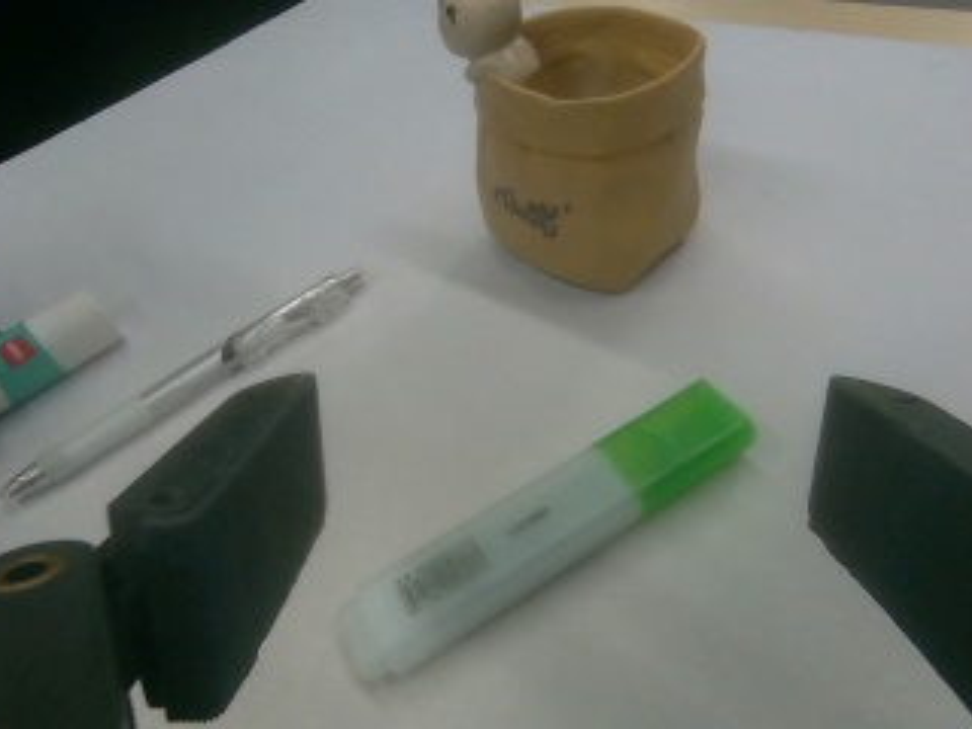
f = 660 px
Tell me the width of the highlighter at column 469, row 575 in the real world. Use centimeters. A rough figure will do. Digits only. 2
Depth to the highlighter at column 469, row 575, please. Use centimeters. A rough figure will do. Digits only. 16
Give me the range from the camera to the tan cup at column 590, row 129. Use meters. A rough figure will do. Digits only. 0.20
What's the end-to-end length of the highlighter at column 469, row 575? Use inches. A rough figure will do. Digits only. 5
